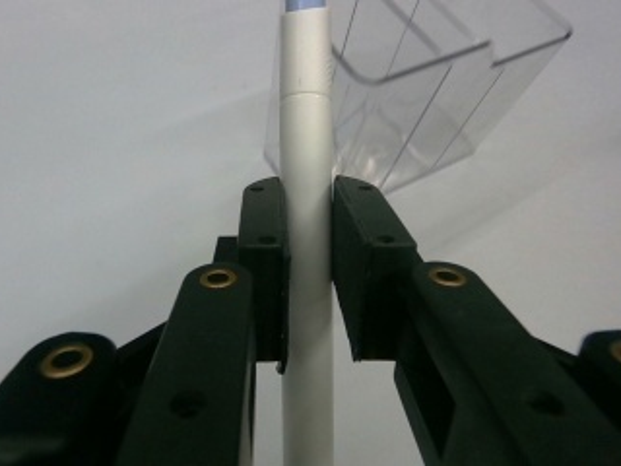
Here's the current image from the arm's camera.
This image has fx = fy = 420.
Question: Who's farther from the camera here, the surface at (x=183, y=162) or the white pen at (x=307, y=175)? Reply in plain English.
Answer: Between the white pen at (x=307, y=175) and the surface at (x=183, y=162), the one that lies farther from the camera is the surface at (x=183, y=162).

Question: Find the depth of the surface at (x=12, y=111). Report lengths in inches. Reply in plain English.
Answer: The depth of the surface at (x=12, y=111) is 9.5 inches.

Question: For this image, determine the depth of the surface at (x=208, y=26). Report lengths in inches. Reply in plain English.
Answer: The depth at the surface at (x=208, y=26) is 11.8 inches.

